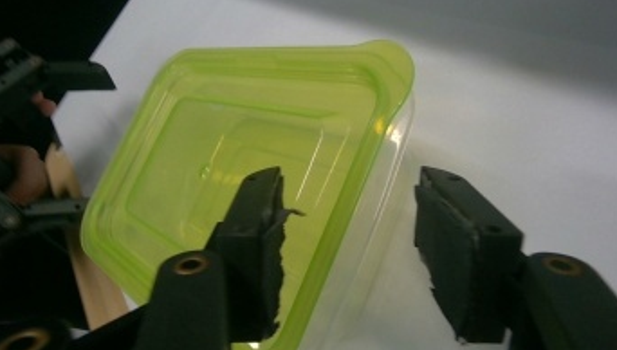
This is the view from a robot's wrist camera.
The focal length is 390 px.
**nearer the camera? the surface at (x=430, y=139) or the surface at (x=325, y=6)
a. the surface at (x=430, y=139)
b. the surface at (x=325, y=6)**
a.

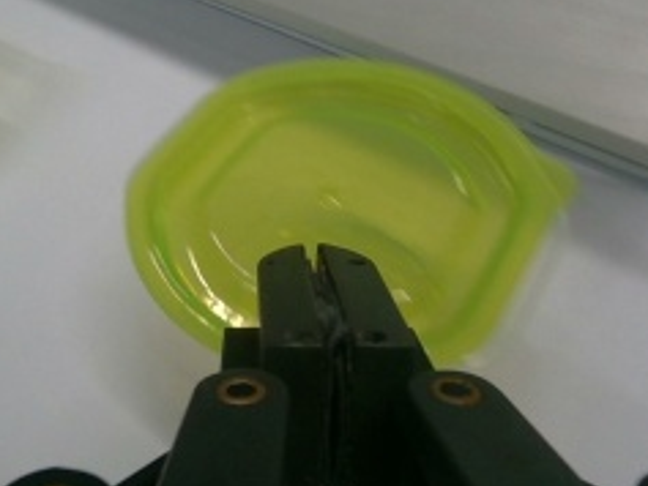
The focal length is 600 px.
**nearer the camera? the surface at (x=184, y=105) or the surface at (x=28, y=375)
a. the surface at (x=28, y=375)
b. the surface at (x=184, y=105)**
a.

